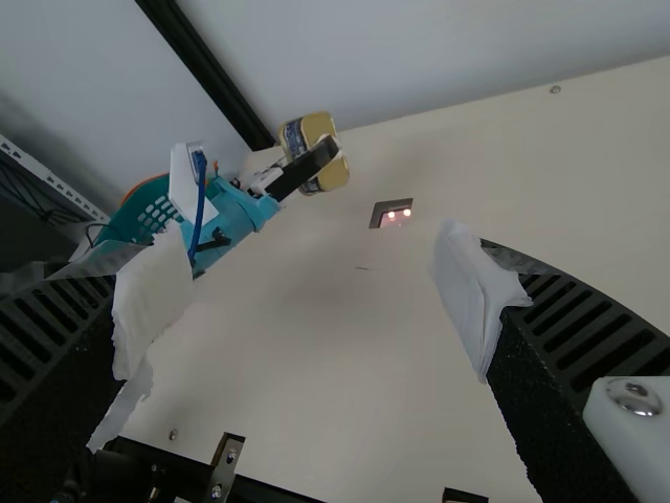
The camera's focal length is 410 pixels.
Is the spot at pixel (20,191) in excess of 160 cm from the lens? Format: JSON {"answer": false}
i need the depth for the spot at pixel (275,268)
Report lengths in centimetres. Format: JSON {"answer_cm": 65.5}
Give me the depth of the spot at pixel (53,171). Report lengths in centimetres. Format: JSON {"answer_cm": 134.1}
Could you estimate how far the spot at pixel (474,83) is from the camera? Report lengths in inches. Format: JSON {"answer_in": 26.9}
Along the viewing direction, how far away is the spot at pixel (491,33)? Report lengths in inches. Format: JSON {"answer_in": 24.1}
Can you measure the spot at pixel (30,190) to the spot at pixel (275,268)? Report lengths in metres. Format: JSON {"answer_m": 1.005}
